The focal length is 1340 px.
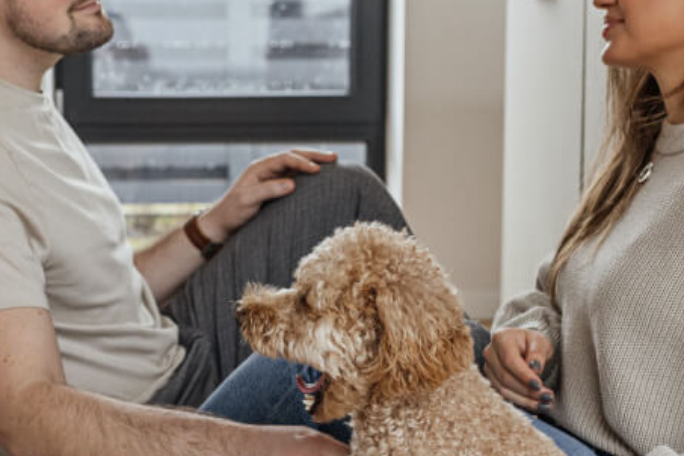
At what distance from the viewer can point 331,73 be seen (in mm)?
4225

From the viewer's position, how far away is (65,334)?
178cm

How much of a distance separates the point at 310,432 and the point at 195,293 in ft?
1.84

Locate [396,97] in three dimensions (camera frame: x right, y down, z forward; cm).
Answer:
(16, -40, 411)

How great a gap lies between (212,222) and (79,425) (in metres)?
0.61

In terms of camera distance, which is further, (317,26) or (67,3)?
(317,26)

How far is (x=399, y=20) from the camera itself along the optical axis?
405cm

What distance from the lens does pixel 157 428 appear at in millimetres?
1581

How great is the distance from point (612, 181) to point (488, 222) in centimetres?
228

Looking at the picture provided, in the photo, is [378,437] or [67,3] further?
[67,3]

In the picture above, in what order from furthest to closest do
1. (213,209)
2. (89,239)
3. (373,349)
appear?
1. (213,209)
2. (89,239)
3. (373,349)

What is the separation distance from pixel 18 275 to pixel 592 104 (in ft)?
4.51

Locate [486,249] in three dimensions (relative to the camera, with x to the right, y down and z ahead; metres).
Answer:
(0.43, 0.07, 4.05)

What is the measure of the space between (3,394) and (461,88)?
2644 mm

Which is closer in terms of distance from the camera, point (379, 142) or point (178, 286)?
point (178, 286)

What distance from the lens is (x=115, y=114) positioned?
412cm

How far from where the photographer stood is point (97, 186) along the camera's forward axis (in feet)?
6.15

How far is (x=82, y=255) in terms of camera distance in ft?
5.72

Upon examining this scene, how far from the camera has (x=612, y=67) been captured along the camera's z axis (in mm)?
1786

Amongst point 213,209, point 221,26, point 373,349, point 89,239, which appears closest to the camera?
point 373,349

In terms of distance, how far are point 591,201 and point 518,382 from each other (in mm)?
259

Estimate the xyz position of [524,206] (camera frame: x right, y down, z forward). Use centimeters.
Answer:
(41, -5, 301)

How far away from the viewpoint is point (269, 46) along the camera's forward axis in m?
4.20
